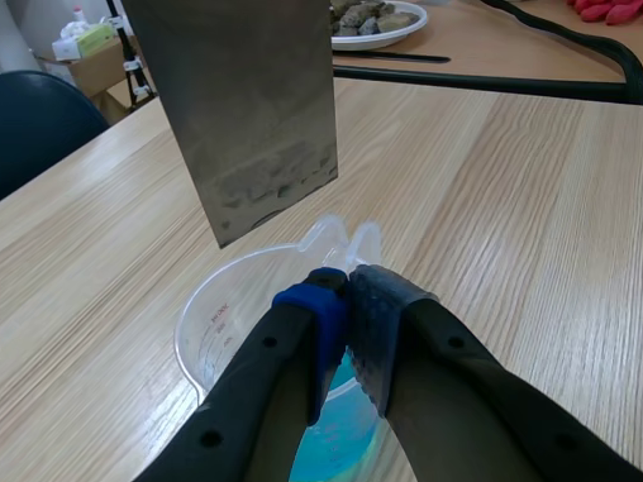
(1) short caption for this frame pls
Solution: Gripper at a cup of blue liquid
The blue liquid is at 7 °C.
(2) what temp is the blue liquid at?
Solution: The blue liquid is at 7 °C.
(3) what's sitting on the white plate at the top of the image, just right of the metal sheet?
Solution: a pile of small stones
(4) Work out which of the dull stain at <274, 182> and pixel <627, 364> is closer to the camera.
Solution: the dull stain at <274, 182>
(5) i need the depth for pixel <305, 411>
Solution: 4.0 inches
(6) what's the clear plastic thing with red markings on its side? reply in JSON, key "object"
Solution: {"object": "measuring cup"}
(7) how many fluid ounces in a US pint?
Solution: 16 US fluid ounces
